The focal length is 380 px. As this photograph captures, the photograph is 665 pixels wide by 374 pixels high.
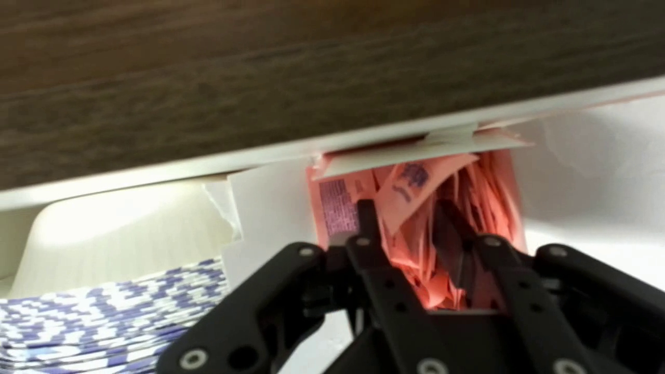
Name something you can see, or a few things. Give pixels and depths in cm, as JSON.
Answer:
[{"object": "pale container", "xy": [129, 228], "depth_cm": 14.7}]

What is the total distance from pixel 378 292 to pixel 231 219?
0.249ft

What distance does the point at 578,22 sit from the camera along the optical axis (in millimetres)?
81

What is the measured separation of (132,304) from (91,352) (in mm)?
21

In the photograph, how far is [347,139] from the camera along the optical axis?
0.092 metres

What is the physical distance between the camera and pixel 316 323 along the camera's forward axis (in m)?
0.122

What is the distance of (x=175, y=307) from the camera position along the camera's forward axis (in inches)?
5.11

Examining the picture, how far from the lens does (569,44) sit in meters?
0.081

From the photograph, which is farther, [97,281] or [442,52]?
[97,281]

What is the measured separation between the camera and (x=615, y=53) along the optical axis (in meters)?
0.081

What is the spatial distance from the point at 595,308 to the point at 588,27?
76 mm

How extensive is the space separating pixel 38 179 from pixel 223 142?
40mm

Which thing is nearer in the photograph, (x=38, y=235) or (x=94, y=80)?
(x=94, y=80)

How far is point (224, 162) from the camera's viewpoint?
0.323 feet

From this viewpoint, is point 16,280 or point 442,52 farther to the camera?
point 16,280

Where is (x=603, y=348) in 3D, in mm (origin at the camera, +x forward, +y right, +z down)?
(105, 74, 44)

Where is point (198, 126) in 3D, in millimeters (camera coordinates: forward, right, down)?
(80, -28, -13)

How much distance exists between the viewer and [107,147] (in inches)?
3.17
